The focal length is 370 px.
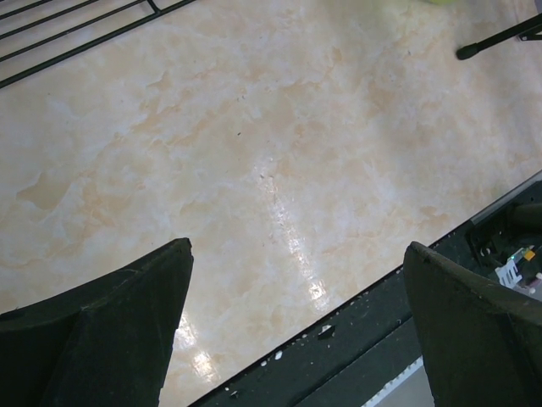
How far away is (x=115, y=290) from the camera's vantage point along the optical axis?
94 mm

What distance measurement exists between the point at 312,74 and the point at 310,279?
0.242 m

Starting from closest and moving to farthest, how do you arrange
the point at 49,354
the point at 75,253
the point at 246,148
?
the point at 49,354 → the point at 75,253 → the point at 246,148

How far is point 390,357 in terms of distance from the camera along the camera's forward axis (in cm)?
44.6

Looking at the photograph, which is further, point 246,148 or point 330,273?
point 330,273

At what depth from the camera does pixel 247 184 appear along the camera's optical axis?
400 mm

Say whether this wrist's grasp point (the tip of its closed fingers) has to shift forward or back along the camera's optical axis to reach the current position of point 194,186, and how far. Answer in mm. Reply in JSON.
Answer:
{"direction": "forward", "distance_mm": 231}

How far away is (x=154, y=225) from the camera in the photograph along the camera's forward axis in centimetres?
36.5

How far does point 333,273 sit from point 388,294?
0.277 feet

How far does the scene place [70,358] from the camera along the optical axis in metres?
0.073

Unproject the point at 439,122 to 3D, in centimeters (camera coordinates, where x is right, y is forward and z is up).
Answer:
(24.0, 50.3, 11.5)

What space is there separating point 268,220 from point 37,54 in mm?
265

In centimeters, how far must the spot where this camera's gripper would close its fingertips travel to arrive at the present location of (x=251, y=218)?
25.3

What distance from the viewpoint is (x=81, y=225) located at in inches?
13.49

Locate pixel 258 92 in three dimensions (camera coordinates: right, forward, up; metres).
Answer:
(-0.013, 0.410, 0.123)

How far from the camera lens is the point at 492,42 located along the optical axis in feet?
1.597

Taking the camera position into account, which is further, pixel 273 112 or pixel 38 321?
pixel 273 112

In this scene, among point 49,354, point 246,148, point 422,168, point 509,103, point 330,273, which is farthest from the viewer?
point 509,103

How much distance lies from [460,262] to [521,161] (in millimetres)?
212

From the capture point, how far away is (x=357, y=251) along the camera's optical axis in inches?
17.49

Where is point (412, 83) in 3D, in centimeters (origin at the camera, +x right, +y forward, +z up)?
(19.5, 48.9, 16.5)

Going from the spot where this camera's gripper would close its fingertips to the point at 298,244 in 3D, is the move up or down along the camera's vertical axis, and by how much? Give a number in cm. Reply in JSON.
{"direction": "down", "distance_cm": 2.7}

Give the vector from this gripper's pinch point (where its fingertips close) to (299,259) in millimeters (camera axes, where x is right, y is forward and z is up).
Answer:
(23, 268, -44)

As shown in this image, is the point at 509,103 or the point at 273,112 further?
the point at 509,103

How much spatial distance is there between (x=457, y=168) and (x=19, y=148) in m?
0.520

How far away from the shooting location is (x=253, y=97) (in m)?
0.407

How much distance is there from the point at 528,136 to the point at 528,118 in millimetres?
30
